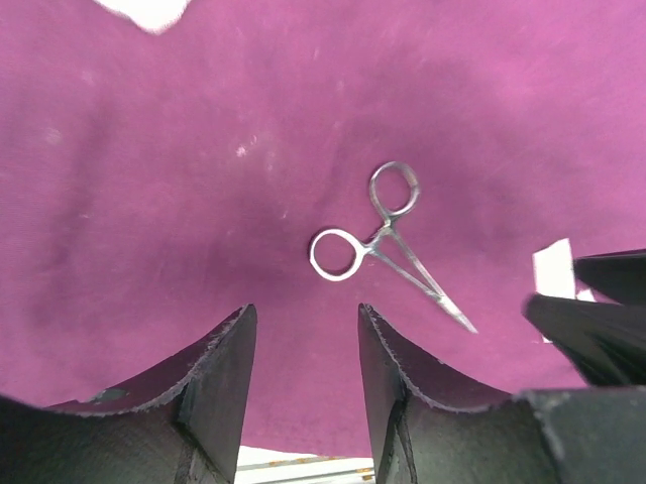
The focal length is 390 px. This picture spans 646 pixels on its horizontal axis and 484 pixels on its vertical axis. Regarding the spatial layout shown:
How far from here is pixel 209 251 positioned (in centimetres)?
17.0

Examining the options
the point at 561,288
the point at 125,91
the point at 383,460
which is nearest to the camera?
the point at 383,460

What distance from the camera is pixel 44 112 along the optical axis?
0.133m

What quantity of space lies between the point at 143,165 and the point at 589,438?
157mm

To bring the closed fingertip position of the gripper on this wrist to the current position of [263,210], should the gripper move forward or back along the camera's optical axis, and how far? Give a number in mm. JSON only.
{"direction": "forward", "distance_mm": 24}

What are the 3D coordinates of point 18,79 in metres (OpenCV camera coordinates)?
(-0.102, -0.055, 0.128)

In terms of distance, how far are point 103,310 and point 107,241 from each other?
0.098 feet

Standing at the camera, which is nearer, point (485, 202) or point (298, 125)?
point (298, 125)

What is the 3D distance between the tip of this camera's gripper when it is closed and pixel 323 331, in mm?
59

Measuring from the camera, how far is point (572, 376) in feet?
0.957

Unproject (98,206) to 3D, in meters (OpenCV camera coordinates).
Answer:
(-0.088, -0.015, 0.149)

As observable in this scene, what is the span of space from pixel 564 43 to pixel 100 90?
0.218m

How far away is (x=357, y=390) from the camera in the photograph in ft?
0.735

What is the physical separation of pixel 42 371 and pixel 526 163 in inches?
9.98

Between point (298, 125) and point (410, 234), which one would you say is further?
point (410, 234)

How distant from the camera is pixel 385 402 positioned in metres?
0.086

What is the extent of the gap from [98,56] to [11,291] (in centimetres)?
9.3

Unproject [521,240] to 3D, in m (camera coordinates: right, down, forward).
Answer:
(0.115, -0.003, 0.234)

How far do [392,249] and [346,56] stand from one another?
3.69 inches

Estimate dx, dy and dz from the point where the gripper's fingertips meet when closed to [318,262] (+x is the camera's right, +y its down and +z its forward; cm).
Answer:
(0.3, -1.6, 4.2)

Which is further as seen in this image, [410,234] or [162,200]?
[410,234]

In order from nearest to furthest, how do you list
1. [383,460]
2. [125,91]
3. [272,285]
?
[383,460] < [125,91] < [272,285]

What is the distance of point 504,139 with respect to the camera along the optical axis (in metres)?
0.207

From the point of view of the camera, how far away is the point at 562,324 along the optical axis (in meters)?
0.164

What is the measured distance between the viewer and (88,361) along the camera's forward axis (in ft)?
0.541

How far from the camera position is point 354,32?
0.163m

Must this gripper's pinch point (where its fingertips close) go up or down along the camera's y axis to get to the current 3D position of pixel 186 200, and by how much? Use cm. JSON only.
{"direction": "up", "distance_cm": 4.3}
